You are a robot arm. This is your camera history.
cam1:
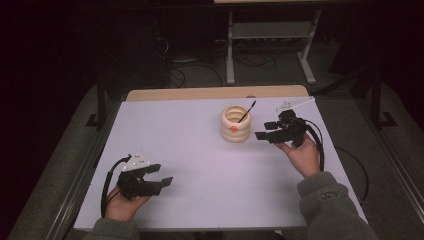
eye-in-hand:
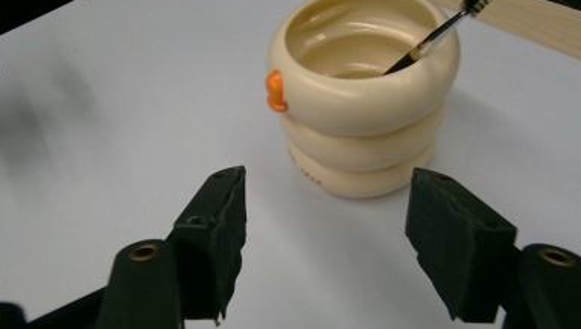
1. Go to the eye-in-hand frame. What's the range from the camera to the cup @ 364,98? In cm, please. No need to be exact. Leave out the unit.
15
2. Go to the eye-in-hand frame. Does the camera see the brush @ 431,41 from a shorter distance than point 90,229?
Yes.
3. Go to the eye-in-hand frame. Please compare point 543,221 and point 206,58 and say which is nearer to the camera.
point 543,221
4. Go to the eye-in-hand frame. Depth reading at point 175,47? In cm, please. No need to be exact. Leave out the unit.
36
